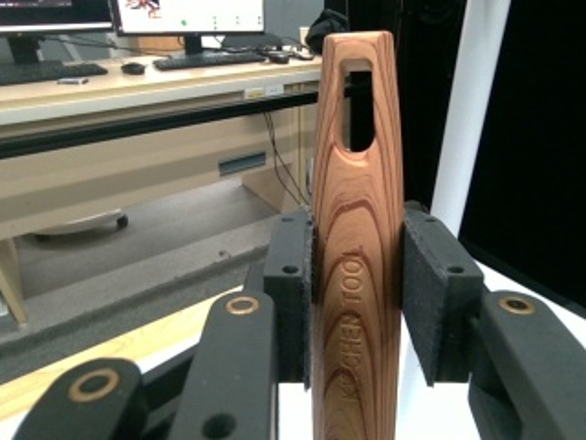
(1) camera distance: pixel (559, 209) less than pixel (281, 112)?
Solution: yes
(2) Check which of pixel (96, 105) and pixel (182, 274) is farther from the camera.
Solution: I'd go with pixel (182, 274).
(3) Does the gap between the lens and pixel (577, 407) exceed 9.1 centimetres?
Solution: no
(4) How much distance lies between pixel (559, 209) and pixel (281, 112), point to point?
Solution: It comes to 109 centimetres.
